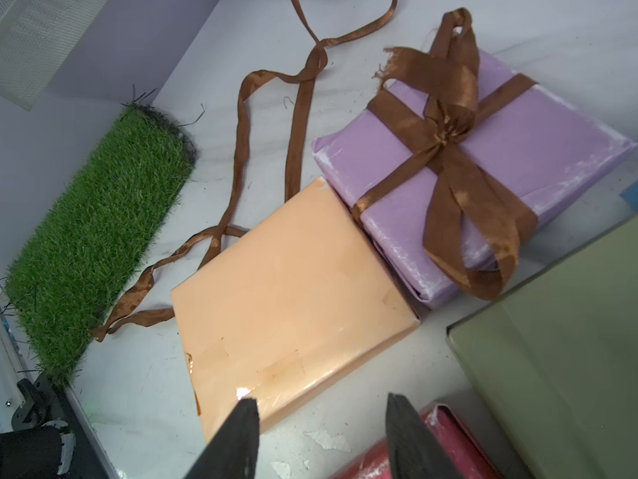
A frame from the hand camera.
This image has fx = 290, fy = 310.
- the brown ribbon bow near (446, 124) separation from fingertips: 17.2 centimetres.
- fingertip distance (the olive green box near (604, 354)): 14.5 centimetres.
